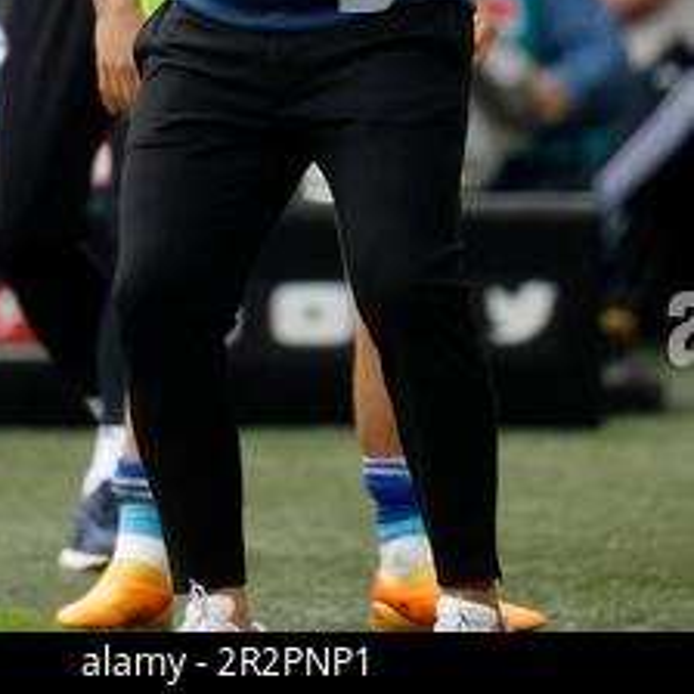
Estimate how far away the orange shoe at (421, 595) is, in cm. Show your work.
Opposite edges: (371, 613), (545, 617)
True size parallel to the image plane ≈ 28.2 cm
Apparent size = √((545 − 371)² + (617 − 613)²) = 174 px
Focal length ≈ 7220 px
Distance from the camera = focal length × true size ÷ apparent size = 7220 × 28.2 ÷ 174 = 1170.1 cm
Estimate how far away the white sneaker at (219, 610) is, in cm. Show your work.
Opposite edges: (176, 628), (263, 627)
True size parallel to the image plane ≈ 12.6 cm
Apparent size = √((263 − 176)² + (628 − 627)²) = 87 px
Distance from the camera = focal length × true size ÷ apparent size = 7220 × 12.6 ÷ 87 = 1045.7 cm
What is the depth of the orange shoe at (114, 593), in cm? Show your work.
Opposite edges: (57, 611), (171, 610)
True size parallel to the image plane ≈ 18.5 cm
Apparent size = √((171 − 57)² + (611 − 610)²) = 114 px
Distance from the camera = focal length × true size ÷ apparent size = 7220 × 18.5 ÷ 114 = 1171.7 cm
